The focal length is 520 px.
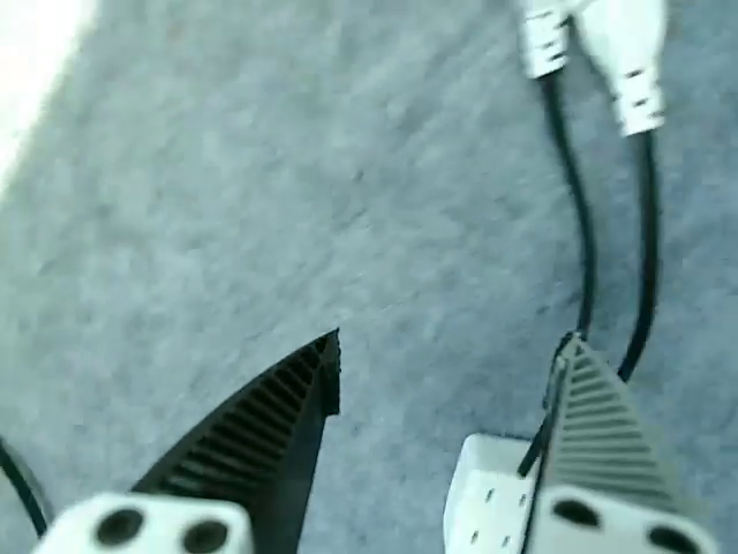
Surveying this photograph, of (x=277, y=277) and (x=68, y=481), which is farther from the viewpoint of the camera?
(x=68, y=481)

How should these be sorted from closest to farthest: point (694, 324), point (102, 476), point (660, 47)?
point (660, 47), point (694, 324), point (102, 476)

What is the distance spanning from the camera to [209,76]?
155 millimetres

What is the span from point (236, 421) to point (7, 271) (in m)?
0.14

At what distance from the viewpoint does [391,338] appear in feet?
0.60

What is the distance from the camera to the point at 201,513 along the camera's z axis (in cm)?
7.3

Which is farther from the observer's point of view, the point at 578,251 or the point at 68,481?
the point at 68,481

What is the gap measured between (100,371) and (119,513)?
5.51 inches

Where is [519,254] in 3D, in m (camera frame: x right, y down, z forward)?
(0.049, -0.007, 0.170)

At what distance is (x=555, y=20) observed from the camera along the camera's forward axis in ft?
0.47

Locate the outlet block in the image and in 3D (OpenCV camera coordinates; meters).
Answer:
(484,508), at (0.041, 0.083, 0.186)

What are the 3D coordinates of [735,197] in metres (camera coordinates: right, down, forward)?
(0.112, -0.024, 0.160)

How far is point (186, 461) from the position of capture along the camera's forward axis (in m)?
0.09

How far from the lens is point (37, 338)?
0.19 meters

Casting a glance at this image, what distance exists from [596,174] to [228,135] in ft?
0.37

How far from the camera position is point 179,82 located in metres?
0.16

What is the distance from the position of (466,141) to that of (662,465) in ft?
0.34

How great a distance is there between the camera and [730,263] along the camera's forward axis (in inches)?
6.61
